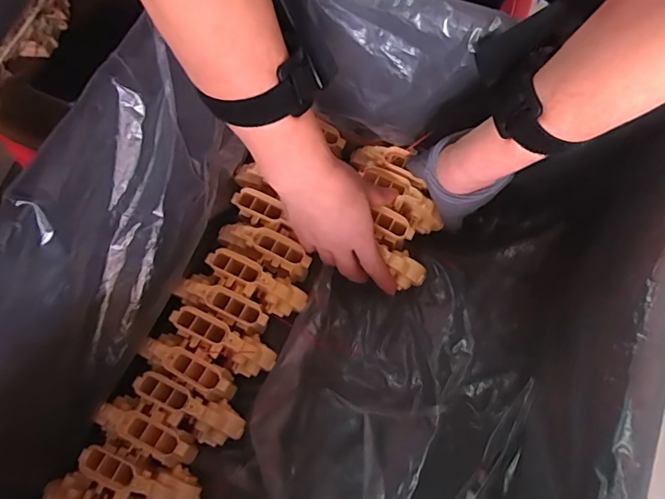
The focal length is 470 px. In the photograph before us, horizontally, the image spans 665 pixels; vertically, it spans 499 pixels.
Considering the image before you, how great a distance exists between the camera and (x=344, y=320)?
0.51 meters

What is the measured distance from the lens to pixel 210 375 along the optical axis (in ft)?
1.45

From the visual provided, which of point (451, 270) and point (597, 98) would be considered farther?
point (451, 270)

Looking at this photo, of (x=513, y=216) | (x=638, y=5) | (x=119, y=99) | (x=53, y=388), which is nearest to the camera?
(x=638, y=5)

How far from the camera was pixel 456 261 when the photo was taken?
1.663 feet

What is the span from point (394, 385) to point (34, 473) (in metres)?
0.33

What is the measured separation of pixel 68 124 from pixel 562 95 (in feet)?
1.06

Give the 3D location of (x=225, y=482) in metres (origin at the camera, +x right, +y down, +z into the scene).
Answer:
(-0.098, 0.217, 0.446)

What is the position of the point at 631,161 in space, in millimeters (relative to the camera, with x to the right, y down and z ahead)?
(236, -70, 351)

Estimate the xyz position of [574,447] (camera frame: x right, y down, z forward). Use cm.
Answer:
(14.6, 12.0, 27.2)

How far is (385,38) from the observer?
38.2 cm

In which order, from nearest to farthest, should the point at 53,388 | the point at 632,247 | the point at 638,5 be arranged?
1. the point at 638,5
2. the point at 632,247
3. the point at 53,388

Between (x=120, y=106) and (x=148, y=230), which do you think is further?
(x=148, y=230)

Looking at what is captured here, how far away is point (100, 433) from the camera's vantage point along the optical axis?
0.46 metres

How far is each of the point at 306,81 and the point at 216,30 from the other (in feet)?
0.23

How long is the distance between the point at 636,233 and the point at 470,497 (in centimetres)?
24.7

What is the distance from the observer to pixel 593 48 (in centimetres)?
23.4

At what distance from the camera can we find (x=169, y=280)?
436mm

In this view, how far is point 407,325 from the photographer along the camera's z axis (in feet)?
1.63

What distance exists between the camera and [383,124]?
0.45 m

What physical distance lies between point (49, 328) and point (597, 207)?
0.45 meters

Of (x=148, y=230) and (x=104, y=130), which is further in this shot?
(x=148, y=230)

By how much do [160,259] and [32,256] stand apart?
9.7 centimetres
